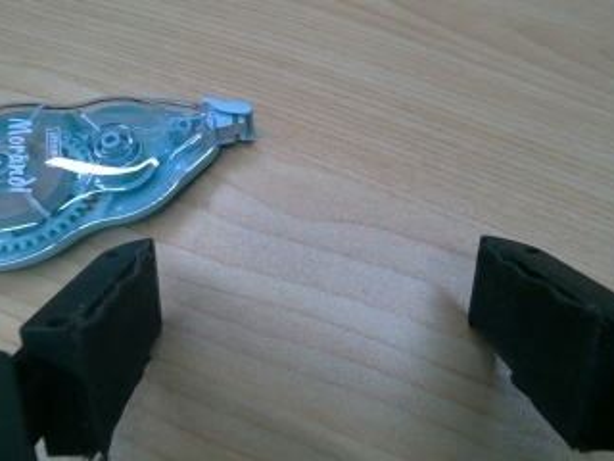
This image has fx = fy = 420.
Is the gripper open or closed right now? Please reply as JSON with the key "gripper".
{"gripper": "open"}
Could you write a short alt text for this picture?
A blue correction tape dispenser lies on a wood-grain surface near two black gripper fingers.
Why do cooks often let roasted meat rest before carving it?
Resting helps the meat hold on to more of its juices when it is cut.
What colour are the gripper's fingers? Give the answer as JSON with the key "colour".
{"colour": "black"}
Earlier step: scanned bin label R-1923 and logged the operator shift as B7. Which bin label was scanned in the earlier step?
Bin label R-1923
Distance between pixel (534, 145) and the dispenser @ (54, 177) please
14.2 cm
